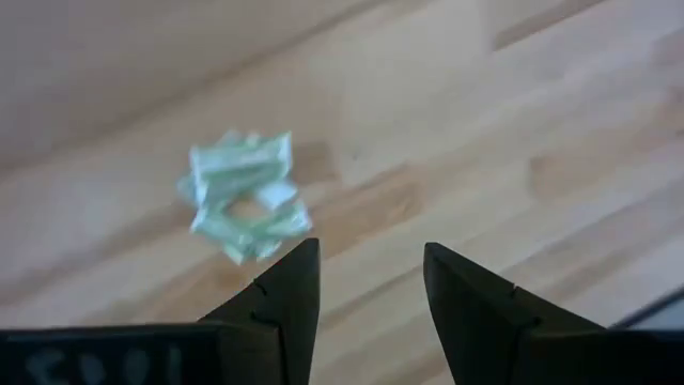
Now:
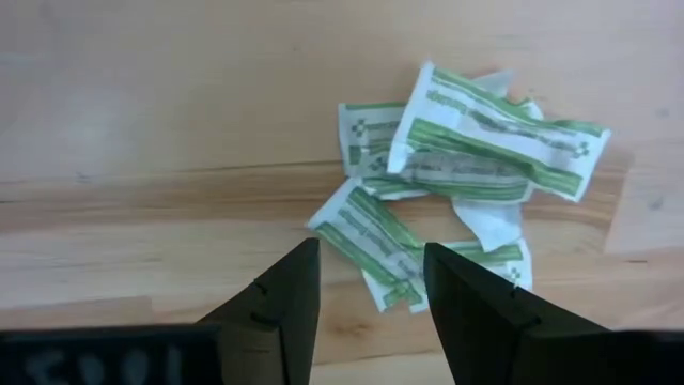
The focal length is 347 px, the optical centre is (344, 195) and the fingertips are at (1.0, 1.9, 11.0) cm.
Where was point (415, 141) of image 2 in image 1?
[206, 180]
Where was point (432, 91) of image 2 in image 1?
[202, 157]
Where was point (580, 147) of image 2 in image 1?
[277, 149]
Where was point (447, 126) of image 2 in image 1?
[218, 166]
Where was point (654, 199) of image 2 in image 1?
[352, 155]
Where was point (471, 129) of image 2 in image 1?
[228, 163]
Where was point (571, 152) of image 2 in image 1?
[275, 151]
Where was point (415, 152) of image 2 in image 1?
[208, 184]
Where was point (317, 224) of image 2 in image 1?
[194, 231]
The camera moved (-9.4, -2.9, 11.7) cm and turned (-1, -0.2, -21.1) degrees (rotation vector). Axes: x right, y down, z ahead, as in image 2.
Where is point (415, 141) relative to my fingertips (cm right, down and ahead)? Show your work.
In image 1: (206, 180)
Lens distortion: small
Corrected for the turn = (206, 180) rotated by (1, 0.2, 21.1) degrees = (223, 126)
Parallax in x = 223 - 415 = -192 px
Pixels from centre = 223 - 344 = -121 px
Depth = (focal length × move right - pixels from centre × move ahead) / parallax = (347 × (-9.4) - (-121) × 11.7) / (-192) = (-3261.8 - (-1415.7)) / (-192) = -1846.1 / (-192) = 9.6 cm
Right of the camera = (x - centre x) × depth / focal length = (415 - 344) × 9.6 / 347 = 2.0 cm
Down from the camera = (y - centre y) × depth / focal length = (141 - 195) × 9.6 / 347 = -1.5 cm
Offset = (right, down, depth) - fingertips = (2.0, -1.5, 9.6) - (1.0, 1.9, 11.0) = (1.0, -3.4, -1.4) cm
Between the fingers? no
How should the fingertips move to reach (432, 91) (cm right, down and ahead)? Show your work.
In image 1: (202, 157)
Lens distortion: small
Corrected for the turn = (202, 157) rotated by (1, 0.2, 21.1) degrees = (227, 103)
Parallax in x = 227 - 432 = -205 px
Pixels from centre = 227 - 344 = -117 px
Depth = (focal length × move right - pixels from centre × move ahead) / parallax = (347 × (-9.4) - (-117) × 11.7) / (-205) = (-3261.8 - (-1368.9)) / (-205) = -1892.9 / (-205) = 9.2 cm
Right of the camera = (x - centre x) × depth / focal length = (432 - 344) × 9.2 / 347 = 2.3 cm
Down from the camera = (y - centre y) × depth / focal length = (91 - 195) × 9.2 / 347 = -2.8 cm
Offset = (right, down, depth) - fingertips = (2.3, -2.8, 9.2) - (1.0, 1.9, 11.0) = (1.3, -4.7, -1.8) cm
Between the fingers? no
